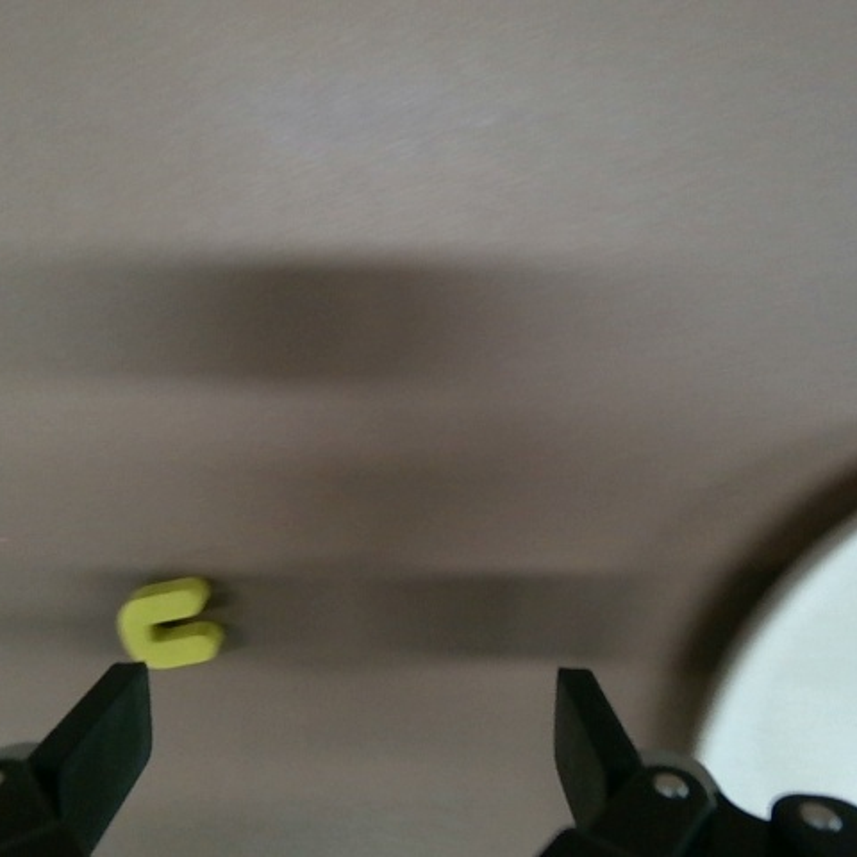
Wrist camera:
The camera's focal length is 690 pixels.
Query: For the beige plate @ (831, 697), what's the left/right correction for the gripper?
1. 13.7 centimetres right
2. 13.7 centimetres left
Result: 1. 13.7 centimetres right
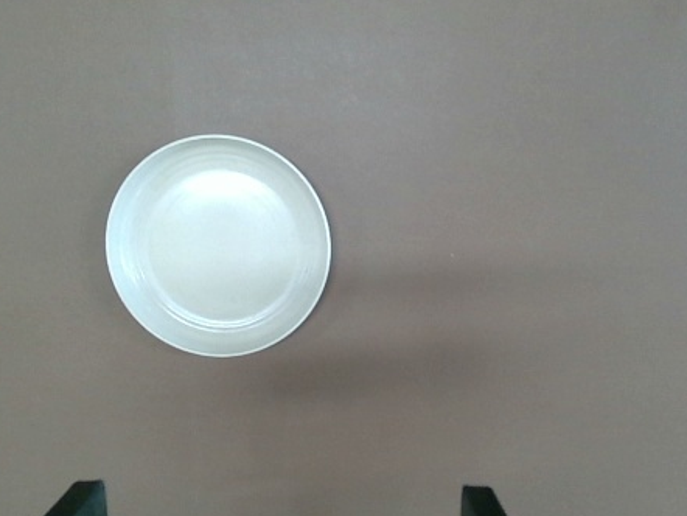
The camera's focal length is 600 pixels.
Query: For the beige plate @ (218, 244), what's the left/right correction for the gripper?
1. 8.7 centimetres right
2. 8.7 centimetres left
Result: 2. 8.7 centimetres left
